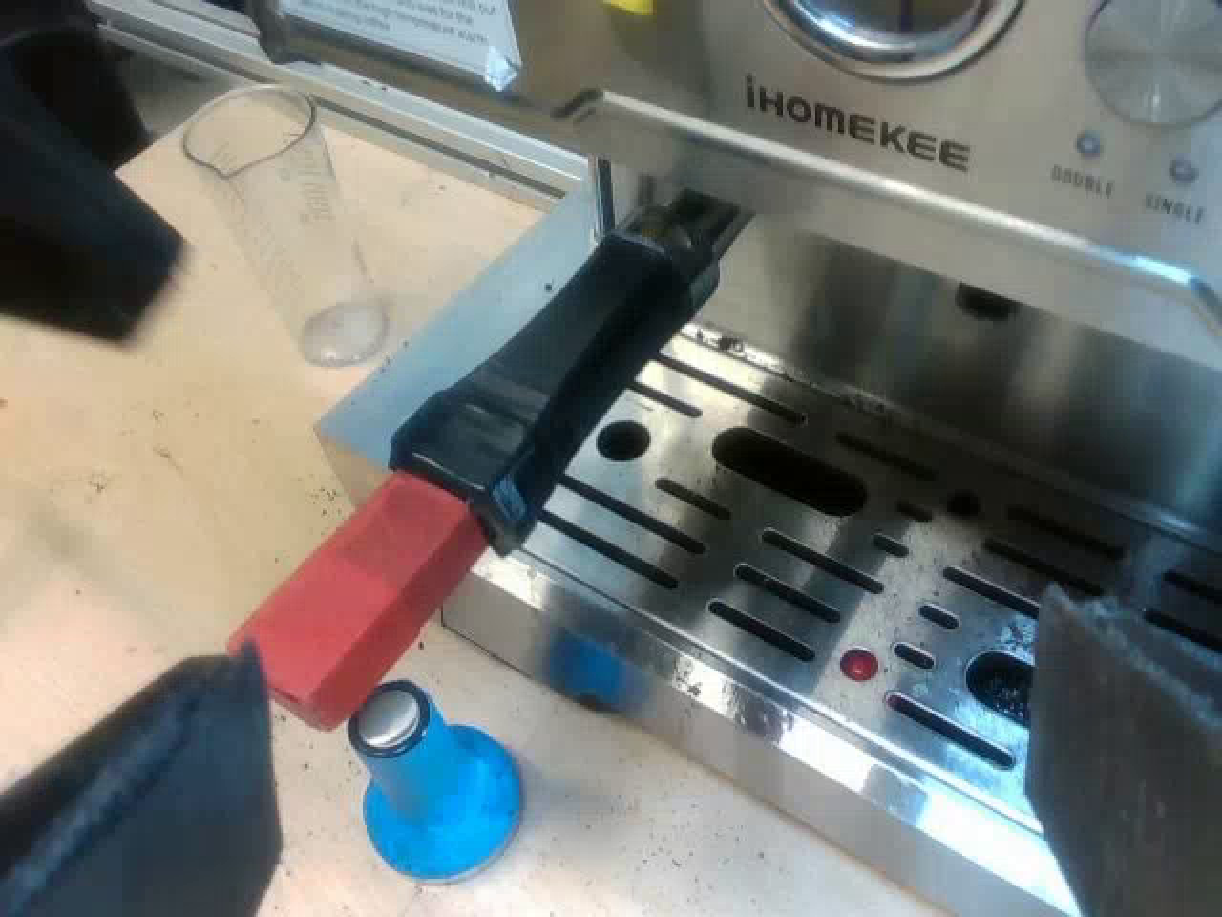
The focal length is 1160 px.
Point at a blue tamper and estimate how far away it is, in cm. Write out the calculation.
Pixel: (440, 784)
Endpoints: (379, 854), (467, 727)
Apparent size = sqrt((467 - 379)^2 + (854 - 727)^2) = 155 px
True size ≈ 4.7 cm
Depth = focal length * true size / apparent size = 1160 * 4.7 / 155 = 35.2 cm
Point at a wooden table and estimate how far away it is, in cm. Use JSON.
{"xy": [151, 497], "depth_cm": 49.0}
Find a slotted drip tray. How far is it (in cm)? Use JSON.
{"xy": [802, 556], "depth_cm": 37.2}
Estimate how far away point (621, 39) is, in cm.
20.5
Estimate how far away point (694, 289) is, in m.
0.257
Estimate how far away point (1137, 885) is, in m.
0.092
